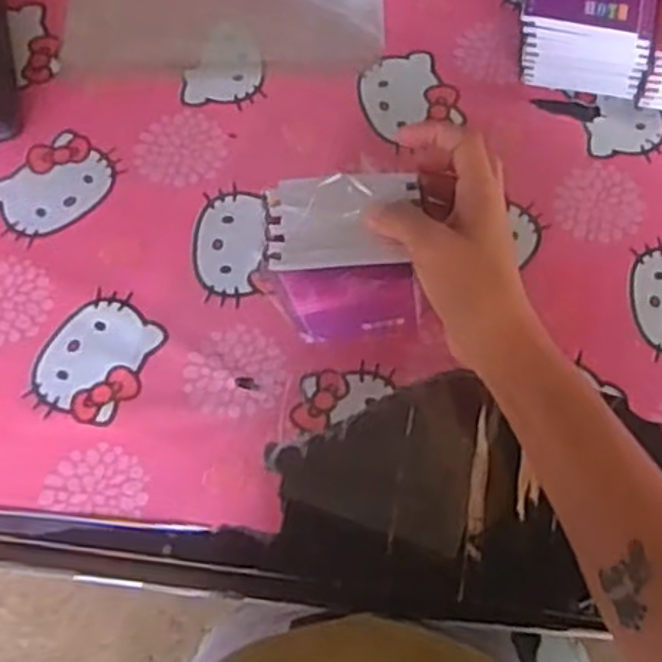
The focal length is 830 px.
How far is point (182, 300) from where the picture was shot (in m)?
0.62

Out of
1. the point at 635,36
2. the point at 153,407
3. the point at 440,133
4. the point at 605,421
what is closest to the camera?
the point at 605,421

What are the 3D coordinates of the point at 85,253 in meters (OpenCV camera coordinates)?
(-0.175, -0.061, 0.641)

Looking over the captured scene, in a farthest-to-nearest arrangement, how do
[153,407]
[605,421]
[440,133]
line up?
[153,407] → [440,133] → [605,421]

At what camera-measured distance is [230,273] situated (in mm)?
622

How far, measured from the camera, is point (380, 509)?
57.2 centimetres

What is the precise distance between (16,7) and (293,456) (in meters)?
0.43

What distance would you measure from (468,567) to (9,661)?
3.808 feet

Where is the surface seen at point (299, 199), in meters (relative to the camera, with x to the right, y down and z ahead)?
(-0.017, -0.077, 0.484)

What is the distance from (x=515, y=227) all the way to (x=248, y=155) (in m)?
0.21

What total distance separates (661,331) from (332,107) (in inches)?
11.89

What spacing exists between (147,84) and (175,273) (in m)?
0.16

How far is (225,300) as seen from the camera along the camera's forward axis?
618 millimetres

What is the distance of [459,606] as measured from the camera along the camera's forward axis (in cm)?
55.4

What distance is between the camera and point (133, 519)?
59.3cm

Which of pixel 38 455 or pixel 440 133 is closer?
pixel 440 133

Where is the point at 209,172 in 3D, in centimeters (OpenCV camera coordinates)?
(-9.0, -12.3, 64.4)

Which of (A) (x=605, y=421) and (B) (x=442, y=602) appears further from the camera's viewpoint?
(B) (x=442, y=602)

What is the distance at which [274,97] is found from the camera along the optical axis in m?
0.65

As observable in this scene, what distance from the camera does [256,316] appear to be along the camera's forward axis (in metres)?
0.61

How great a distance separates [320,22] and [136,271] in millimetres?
245

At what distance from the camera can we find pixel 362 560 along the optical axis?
1.872 ft

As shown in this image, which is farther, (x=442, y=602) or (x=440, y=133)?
(x=442, y=602)
